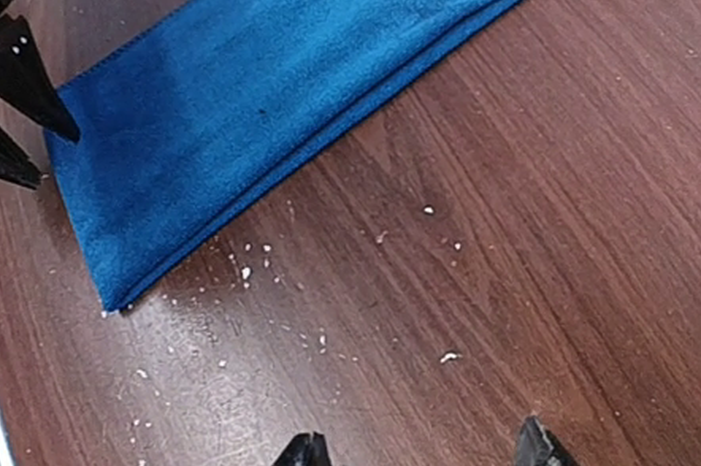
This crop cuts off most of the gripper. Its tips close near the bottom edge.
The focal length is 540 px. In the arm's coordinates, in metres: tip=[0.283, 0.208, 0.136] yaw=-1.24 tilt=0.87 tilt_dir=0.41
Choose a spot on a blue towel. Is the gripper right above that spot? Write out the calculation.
Blue towel: at (235, 91)
Going straight down, the gripper lands at: (451, 434)
Offset right in the image ≈ -0.107 m
Offset up in the image ≈ 0.169 m
Image right, in the arm's axes = (cos(yaw), sin(yaw)) = (cos(-1.24), sin(-1.24)) = (0.325, -0.946)
Image up, in the arm's axes = (-sin(yaw), cos(yaw)) = (0.946, 0.325)
Move = offset right × image right + offset up × image up = -0.107 × (0.325, -0.946) + 0.169 × (0.946, 0.325) = (0.125, 0.156) m
Target = tip + move = (0.283, 0.208) + (0.125, 0.156) = (0.408, 0.364) m
Length of the move = √(0.125² + 0.156²) = 0.200 m
Lined up (within 0.02 m)? 0.200 ≥ 0.02, so no
